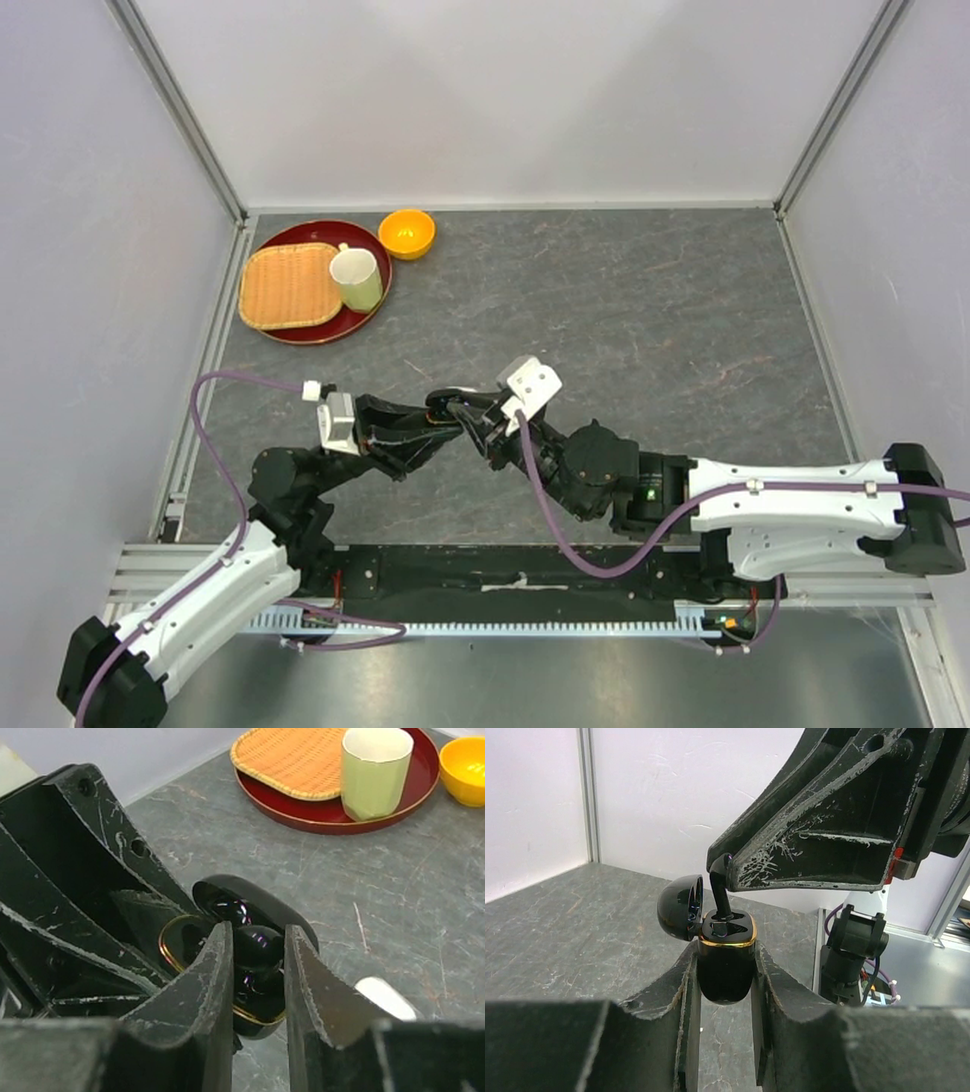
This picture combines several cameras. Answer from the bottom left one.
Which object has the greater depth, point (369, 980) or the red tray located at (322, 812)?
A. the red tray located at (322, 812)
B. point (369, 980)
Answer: A. the red tray located at (322, 812)
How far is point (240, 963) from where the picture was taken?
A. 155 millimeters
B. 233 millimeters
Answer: A. 155 millimeters
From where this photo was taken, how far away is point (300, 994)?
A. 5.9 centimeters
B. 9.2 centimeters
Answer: B. 9.2 centimeters
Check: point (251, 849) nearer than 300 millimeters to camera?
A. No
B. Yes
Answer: A. No
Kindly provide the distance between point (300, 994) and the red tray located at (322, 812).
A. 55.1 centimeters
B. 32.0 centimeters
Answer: A. 55.1 centimeters
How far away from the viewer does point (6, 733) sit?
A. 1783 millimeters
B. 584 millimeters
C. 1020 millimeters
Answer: B. 584 millimeters
